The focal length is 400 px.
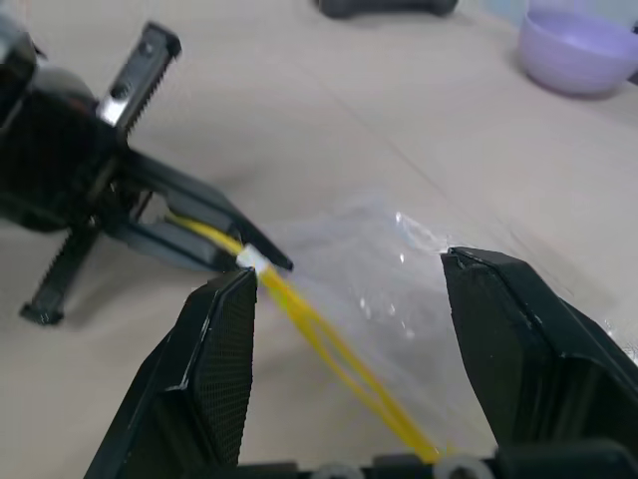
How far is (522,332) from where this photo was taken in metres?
0.06

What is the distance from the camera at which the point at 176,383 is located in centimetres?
6.0

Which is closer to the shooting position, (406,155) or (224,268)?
(224,268)

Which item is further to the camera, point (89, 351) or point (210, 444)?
point (89, 351)

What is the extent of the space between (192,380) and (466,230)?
22.4cm

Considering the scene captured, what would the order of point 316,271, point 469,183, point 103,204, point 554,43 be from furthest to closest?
point 554,43, point 469,183, point 316,271, point 103,204

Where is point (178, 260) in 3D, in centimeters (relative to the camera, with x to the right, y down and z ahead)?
(-5.2, 0.8, 15.1)

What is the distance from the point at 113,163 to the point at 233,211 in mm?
48

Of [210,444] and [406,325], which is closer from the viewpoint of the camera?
[210,444]

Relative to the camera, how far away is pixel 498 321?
0.224 feet

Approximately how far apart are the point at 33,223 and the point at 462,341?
149 millimetres

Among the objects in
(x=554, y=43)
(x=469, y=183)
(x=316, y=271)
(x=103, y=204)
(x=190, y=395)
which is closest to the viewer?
(x=190, y=395)

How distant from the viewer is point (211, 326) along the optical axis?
0.07 metres

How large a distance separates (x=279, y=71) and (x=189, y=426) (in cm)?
33.7

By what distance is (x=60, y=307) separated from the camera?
6.25 inches

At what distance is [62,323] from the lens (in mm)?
161

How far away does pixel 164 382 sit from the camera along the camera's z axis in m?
0.06

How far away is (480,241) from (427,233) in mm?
36

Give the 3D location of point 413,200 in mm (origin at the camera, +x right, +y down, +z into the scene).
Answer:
(65, -26, 260)

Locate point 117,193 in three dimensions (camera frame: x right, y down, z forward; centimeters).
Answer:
(-7.8, -1.8, 15.5)

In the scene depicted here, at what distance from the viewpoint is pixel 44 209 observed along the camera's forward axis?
0.447 ft

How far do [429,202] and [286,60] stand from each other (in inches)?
7.95

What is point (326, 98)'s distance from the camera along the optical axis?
331mm
